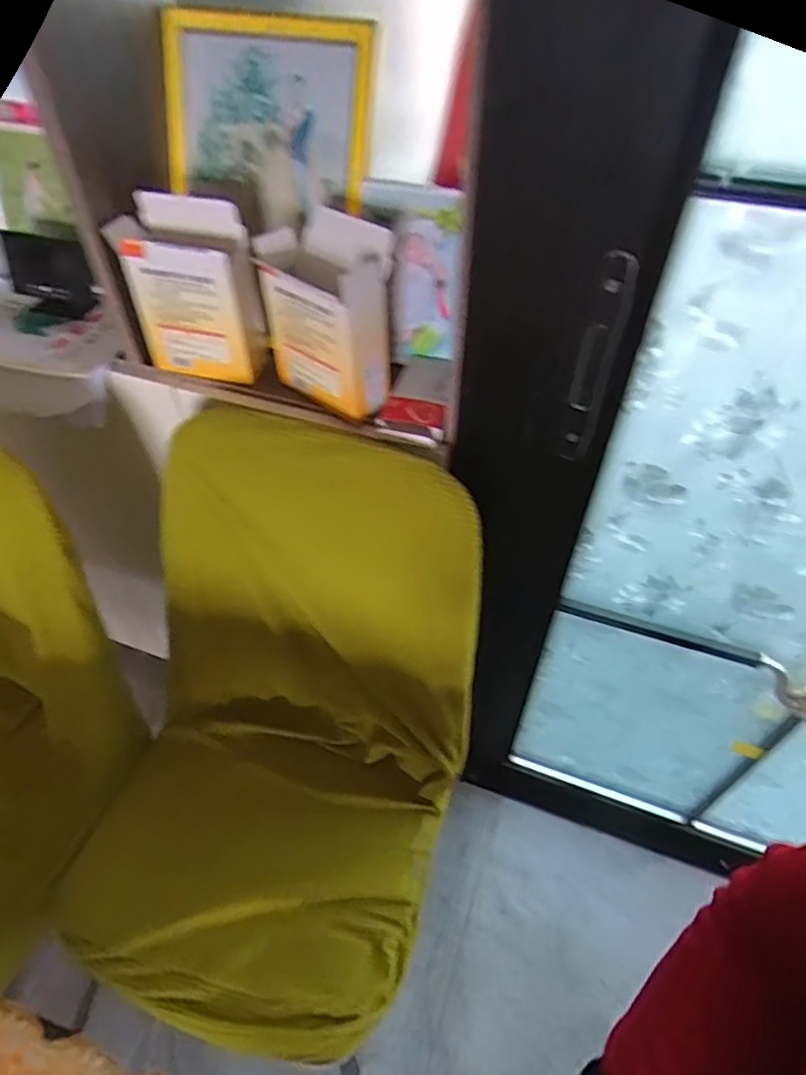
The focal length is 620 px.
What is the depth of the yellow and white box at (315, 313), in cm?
65.5
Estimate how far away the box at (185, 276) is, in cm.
69.5
